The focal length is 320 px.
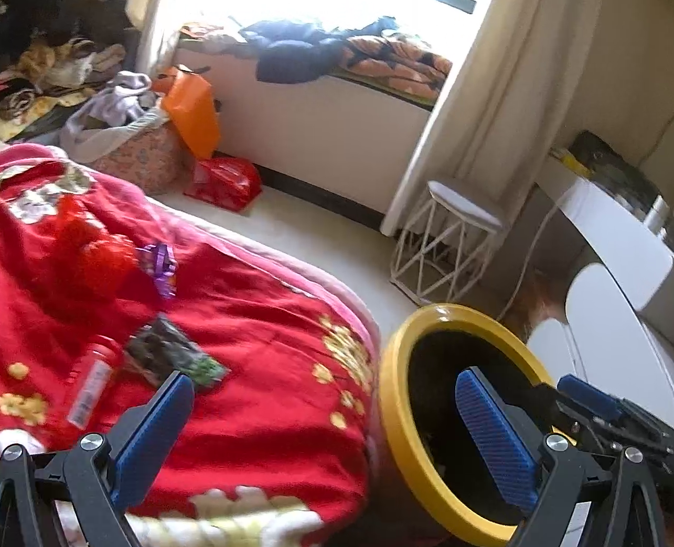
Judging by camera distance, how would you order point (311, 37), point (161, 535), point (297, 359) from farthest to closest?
point (311, 37)
point (297, 359)
point (161, 535)

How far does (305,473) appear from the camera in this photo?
20.1 cm

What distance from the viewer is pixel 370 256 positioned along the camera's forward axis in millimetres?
1416

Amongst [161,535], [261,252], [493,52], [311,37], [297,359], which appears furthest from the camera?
[311,37]

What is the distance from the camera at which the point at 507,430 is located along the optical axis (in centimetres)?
7.4

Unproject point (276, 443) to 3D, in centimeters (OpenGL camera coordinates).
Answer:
(-4.3, -12.3, -20.8)

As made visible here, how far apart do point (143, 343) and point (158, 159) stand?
1.305m

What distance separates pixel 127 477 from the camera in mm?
55

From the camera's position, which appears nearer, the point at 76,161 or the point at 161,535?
the point at 161,535

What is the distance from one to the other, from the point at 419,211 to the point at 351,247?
38.4 centimetres

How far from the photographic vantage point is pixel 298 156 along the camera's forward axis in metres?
1.522

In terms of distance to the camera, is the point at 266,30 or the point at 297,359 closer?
the point at 297,359

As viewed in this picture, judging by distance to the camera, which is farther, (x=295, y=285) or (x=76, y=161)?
(x=76, y=161)

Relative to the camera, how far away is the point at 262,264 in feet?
1.179

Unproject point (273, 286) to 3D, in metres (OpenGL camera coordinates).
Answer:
(-0.066, -0.014, -0.331)

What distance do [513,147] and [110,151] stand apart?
5.430 ft

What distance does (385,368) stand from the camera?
25.6cm

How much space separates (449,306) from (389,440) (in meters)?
0.191

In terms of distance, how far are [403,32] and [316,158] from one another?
2.518 ft

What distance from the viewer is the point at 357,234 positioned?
1536 mm

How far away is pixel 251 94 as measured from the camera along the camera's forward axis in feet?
4.543

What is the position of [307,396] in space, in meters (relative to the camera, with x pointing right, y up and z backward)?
(-0.024, -0.100, -0.248)

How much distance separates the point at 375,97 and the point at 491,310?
43.02 inches
